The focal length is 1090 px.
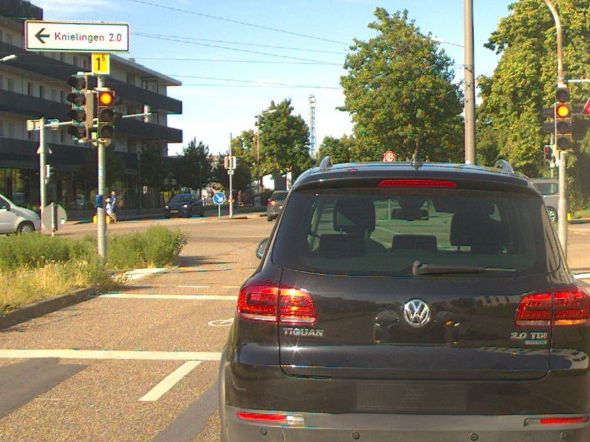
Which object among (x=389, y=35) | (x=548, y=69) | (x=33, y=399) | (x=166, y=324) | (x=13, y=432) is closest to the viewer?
(x=13, y=432)

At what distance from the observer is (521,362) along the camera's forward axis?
458 centimetres

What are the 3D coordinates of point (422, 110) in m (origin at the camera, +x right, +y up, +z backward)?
(7.79, 6.47, -66.13)

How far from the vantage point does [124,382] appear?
29.2 feet

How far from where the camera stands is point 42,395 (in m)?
8.49

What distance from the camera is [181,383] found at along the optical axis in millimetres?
8904

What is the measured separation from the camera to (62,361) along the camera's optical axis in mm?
9963

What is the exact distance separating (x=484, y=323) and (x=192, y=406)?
367 cm

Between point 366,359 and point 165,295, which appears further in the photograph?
point 165,295

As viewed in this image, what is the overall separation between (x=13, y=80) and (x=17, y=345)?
227 feet

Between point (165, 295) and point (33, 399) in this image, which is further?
point (165, 295)

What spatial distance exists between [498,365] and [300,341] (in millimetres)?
845

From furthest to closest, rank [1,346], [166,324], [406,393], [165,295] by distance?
1. [165,295]
2. [166,324]
3. [1,346]
4. [406,393]

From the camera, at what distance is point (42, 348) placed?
10.9 metres

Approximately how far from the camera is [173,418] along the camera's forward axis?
24.7ft

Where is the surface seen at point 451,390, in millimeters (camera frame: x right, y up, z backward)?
(674, -703, -4689)

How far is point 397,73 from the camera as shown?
6635 cm

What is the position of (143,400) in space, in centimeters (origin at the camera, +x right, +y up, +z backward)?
(-109, -125, -817)

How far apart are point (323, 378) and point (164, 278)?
15.0m

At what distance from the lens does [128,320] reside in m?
13.1

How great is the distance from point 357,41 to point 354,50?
23.8 inches

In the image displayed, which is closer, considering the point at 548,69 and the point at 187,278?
the point at 187,278

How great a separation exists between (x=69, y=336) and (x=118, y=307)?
310 centimetres
